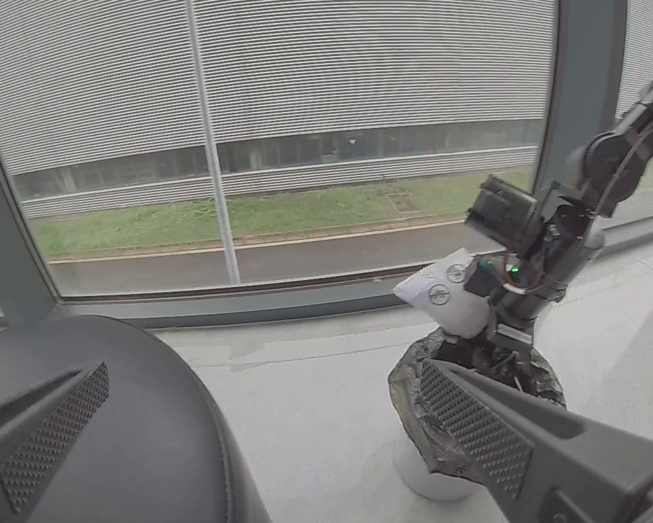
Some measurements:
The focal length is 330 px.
Prompt: Give me the range from the camera to the spot at (348, 345). [cm] Return JSON.
Response: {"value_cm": 80.7}

Prompt: Find the depth of the spot at (208, 320). [cm] Return JSON.
Response: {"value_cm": 82.2}

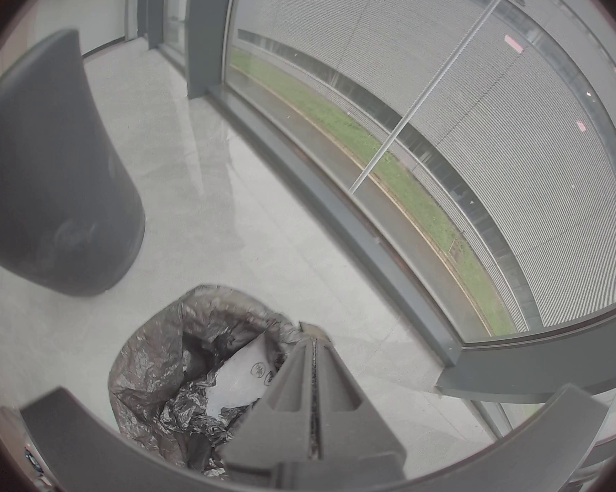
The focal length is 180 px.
Prompt: Give me the range from the camera to the spot at (190, 166). [cm] Return JSON.
Response: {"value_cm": 47.6}

Prompt: Find the depth of the spot at (426, 125). [cm] Return JSON.
Response: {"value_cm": 28.4}

